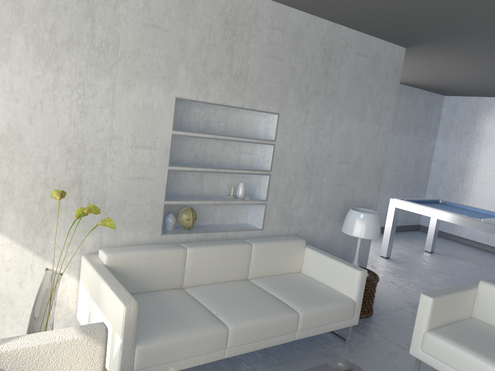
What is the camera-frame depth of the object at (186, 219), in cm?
331.5
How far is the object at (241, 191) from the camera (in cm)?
357.3
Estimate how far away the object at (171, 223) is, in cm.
325.1
